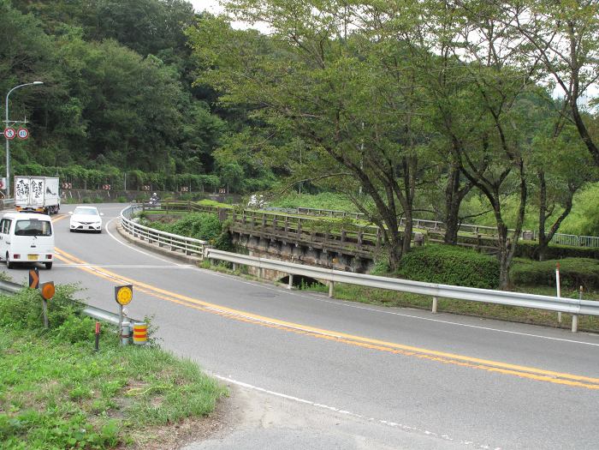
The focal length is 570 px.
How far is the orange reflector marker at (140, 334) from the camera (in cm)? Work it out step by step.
Edge pixels: (140, 322), (140, 344)
Real size across the view ≈ 33.0 cm
Apparent size = 344 - 322 = 22 px
Depth = focal length * real size / apparent size = 570 * 33.0 / 22 = 855.0 cm
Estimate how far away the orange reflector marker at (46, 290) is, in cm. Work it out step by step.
Edge pixels: (47, 281), (47, 300)
Real size across the view ≈ 29.4 cm
Apparent size = 300 - 281 = 19 px
Depth = focal length * real size / apparent size = 570 * 29.4 / 19 = 882.0 cm
